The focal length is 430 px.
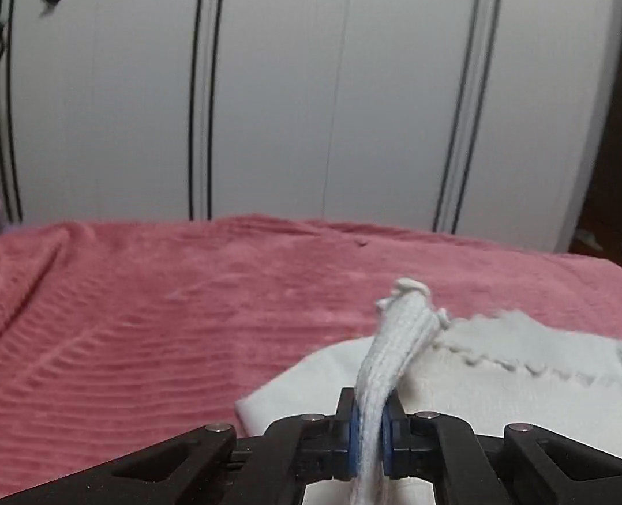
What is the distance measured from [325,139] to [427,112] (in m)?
0.316

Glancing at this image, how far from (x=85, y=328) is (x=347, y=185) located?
3.400 feet

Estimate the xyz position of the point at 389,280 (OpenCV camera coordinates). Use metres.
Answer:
(0.091, 0.032, 0.500)

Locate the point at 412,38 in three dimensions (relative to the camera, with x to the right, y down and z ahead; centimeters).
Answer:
(27.6, -62.8, 112.4)

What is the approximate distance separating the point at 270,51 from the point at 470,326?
1.039m

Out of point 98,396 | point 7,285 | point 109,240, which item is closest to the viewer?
point 98,396

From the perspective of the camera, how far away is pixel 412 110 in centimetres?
121.7

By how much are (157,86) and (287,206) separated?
56.8cm

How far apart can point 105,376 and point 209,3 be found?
1.134 m

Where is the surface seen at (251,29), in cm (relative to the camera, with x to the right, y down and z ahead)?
(-18.6, -64.7, 113.1)

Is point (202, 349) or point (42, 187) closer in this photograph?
point (202, 349)

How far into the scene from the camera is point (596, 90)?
1.126 meters

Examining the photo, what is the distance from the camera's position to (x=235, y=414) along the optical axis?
305 millimetres

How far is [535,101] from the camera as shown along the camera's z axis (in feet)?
3.834

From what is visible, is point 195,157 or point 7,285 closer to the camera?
point 7,285

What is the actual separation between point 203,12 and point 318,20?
13.27 inches

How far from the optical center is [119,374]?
1.115ft

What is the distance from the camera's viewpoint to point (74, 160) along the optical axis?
1290 mm

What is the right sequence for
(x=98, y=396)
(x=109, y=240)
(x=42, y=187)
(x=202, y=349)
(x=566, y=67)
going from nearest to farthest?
1. (x=98, y=396)
2. (x=202, y=349)
3. (x=109, y=240)
4. (x=566, y=67)
5. (x=42, y=187)

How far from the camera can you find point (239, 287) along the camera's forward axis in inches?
17.93

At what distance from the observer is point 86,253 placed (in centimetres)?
51.9

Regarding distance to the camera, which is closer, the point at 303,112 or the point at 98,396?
the point at 98,396

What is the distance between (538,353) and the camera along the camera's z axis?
37.2 centimetres
